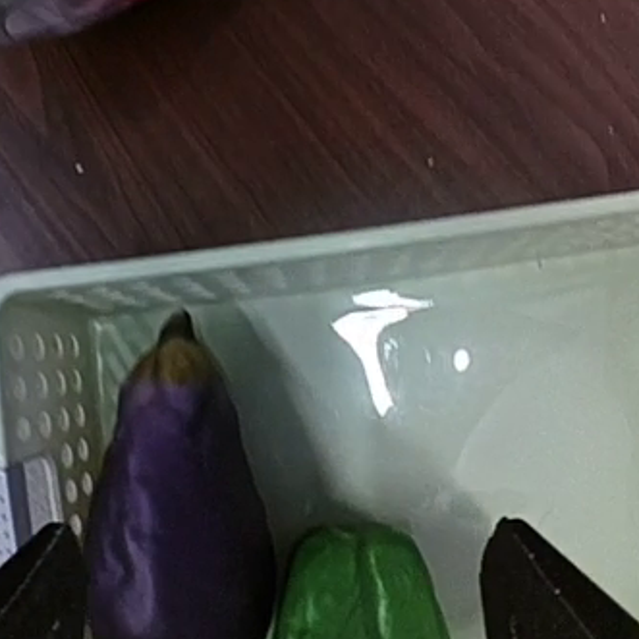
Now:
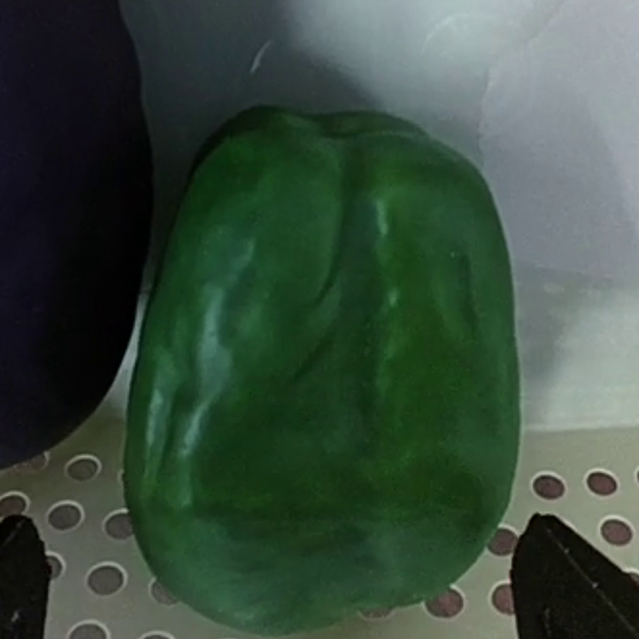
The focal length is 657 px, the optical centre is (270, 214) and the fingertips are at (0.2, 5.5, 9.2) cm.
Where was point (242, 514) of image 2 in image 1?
out of view
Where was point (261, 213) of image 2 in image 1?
[326, 565]
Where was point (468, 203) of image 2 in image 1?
[410, 553]
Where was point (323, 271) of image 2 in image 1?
[352, 585]
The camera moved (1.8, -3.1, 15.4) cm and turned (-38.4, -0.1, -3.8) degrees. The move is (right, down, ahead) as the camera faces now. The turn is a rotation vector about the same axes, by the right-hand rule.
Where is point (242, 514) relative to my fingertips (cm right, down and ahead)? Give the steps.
Match in image 1: out of view, so can't triangulate
Depth by eye ≈ 8.8 cm
Right of the camera ≈ -0.4 cm
Down from the camera ≈ 4.3 cm
Offset = (right, down, depth) - fingertips = (-0.4, 4.3, 8.8) - (0.2, 5.5, 9.2) = (-0.6, -1.2, -0.4) cm
Would the fingertips close on that exact spot? maybe
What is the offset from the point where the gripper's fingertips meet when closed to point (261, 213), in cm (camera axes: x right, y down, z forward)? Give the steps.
Match in image 1: (326, 565)
Lens distortion: too large to triangulate
Depth by eye ≈ 8.4 cm
Right of the camera = (x - centre x) * depth / focal length = (261 - 270) * 8.4 / 657 = -0.1 cm
Down from the camera = (y - centre y) * depth / focal length = (213 - 214) * 8.4 / 657 = 0.0 cm
Offset = (right, down, depth) - fingertips = (-0.1, 0.0, 8.4) - (0.2, 5.5, 9.2) = (-0.3, -5.5, -0.8) cm
Would the fingertips close on that exact spot? no
